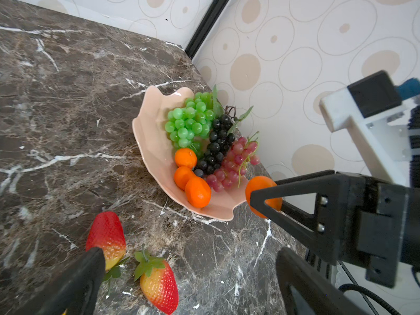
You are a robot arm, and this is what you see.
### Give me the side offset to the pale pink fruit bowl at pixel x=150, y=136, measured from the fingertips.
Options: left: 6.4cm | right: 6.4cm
left: 6.4cm

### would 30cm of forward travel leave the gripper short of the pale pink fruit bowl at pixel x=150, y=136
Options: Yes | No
No

